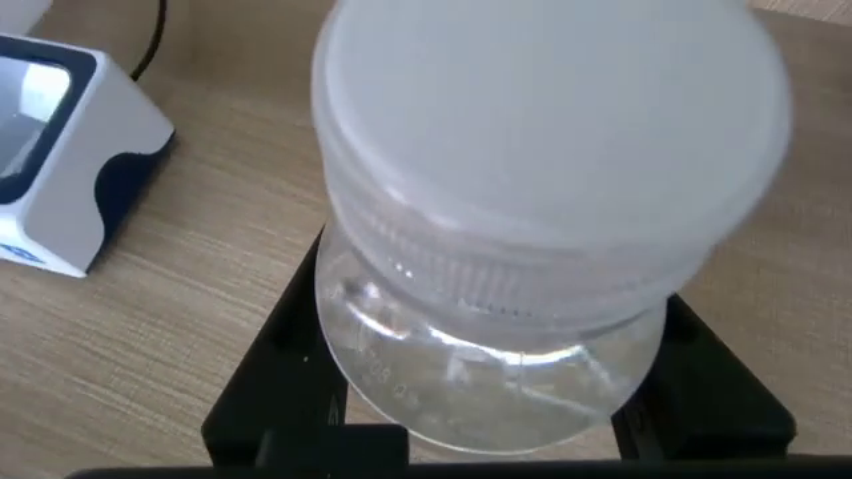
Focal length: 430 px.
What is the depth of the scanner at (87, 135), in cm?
23.9
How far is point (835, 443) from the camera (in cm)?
21.7
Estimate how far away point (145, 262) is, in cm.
25.8
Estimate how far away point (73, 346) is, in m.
0.237
